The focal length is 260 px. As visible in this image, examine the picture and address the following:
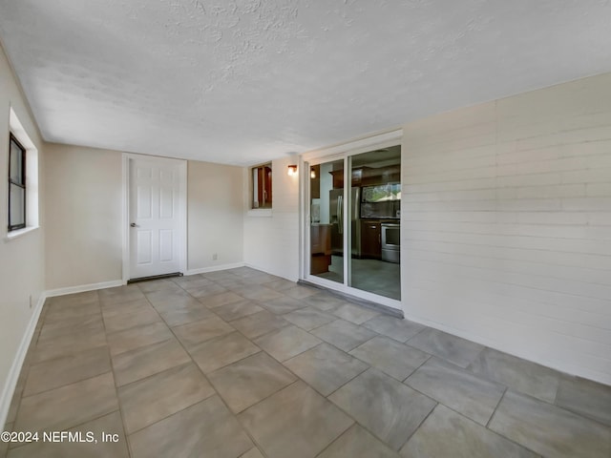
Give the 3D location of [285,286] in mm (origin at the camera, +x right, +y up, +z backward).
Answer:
(-325, -959, -4309)

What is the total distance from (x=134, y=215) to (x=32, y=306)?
203 centimetres

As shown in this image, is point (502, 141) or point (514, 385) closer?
point (514, 385)

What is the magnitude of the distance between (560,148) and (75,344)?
14.7ft

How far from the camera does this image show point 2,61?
1.63 meters

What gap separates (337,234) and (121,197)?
3.76m

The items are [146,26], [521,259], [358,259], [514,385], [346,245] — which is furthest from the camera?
[358,259]

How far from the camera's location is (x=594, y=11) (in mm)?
1317

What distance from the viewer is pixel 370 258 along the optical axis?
20.5 feet

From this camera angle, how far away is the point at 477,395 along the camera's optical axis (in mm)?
1774

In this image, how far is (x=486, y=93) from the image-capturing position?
7.27ft

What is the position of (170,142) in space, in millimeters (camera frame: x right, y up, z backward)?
(-1973, 1262, -3789)

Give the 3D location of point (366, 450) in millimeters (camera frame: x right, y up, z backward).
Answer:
(315, -1155, -1350)

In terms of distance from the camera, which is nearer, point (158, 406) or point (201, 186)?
point (158, 406)

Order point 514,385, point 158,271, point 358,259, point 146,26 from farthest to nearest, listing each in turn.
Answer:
point 358,259
point 158,271
point 514,385
point 146,26

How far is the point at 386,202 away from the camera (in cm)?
612

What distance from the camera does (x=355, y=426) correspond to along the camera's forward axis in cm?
150

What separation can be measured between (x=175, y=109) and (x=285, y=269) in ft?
10.1

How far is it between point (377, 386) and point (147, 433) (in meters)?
1.45

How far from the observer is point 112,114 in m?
2.73

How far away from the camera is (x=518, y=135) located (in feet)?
7.30

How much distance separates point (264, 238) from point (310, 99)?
336 centimetres

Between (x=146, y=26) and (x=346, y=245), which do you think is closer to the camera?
(x=146, y=26)
